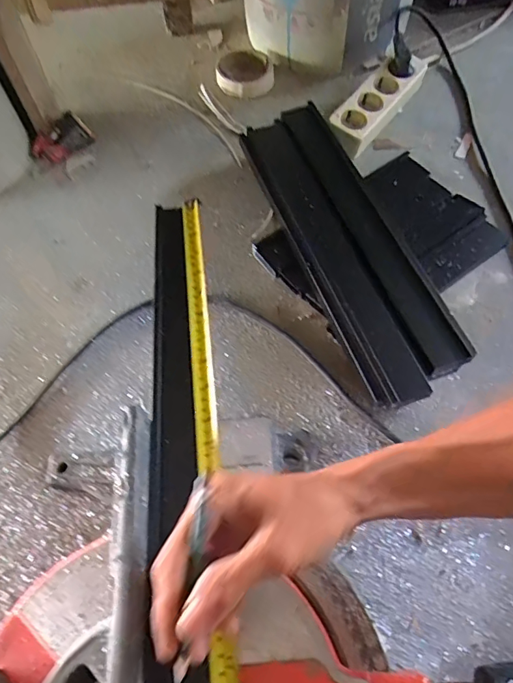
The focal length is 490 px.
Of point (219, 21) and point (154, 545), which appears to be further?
point (219, 21)

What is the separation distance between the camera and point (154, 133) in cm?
72.2

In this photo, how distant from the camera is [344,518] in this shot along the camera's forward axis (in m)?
0.298

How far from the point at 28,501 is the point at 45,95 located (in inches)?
22.89

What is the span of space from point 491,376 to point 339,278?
0.192 meters

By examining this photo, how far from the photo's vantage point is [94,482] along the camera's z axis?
0.465m

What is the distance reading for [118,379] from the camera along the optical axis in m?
0.534

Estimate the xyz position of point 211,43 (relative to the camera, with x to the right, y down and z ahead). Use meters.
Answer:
(-0.077, -0.507, 0.828)

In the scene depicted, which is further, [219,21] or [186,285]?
[219,21]

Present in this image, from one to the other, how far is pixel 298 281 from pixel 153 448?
26.5 cm

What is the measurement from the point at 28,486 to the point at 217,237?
1.167ft

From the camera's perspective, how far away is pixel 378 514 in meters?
0.313

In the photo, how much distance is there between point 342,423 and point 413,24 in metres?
0.658

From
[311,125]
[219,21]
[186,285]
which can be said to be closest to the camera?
[186,285]

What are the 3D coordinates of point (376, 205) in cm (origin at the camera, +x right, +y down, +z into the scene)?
(14.2, -16.0, 57.5)

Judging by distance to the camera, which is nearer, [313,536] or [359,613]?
[313,536]

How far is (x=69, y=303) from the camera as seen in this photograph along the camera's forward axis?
58.7 cm

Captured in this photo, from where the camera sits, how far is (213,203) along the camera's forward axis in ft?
2.135

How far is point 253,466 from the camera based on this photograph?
16.06 inches

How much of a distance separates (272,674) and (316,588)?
0.066 m

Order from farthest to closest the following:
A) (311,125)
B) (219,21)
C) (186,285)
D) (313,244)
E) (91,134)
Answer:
(219,21), (91,134), (311,125), (313,244), (186,285)

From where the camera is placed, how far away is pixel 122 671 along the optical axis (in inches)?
11.66

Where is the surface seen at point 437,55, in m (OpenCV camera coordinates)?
(0.283, -0.447, 0.761)
